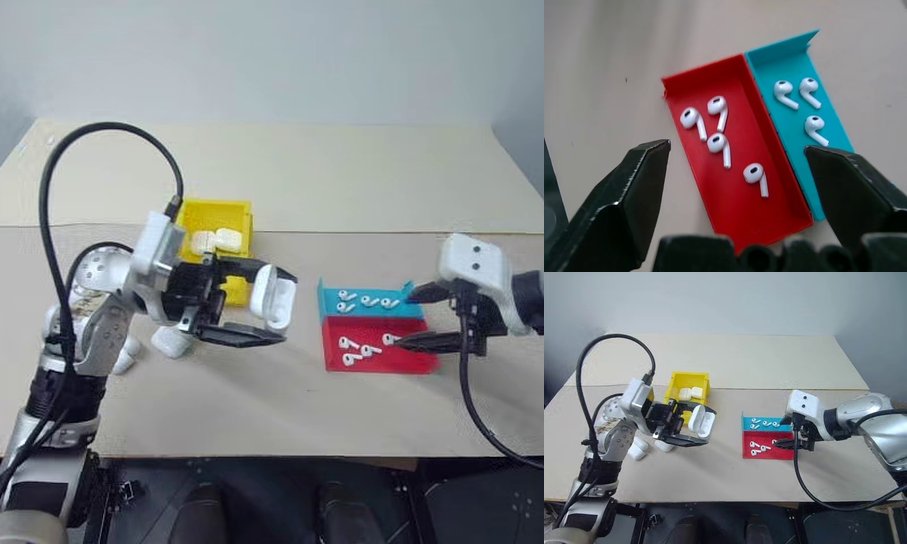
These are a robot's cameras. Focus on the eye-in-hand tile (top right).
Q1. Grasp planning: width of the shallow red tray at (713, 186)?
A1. ~8 centimeters.

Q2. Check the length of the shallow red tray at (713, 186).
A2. ~15 centimeters.

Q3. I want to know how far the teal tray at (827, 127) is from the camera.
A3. ~21 centimeters.

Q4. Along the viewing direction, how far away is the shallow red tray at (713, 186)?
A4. ~19 centimeters.

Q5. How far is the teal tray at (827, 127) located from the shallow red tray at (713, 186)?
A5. ~12 centimeters.

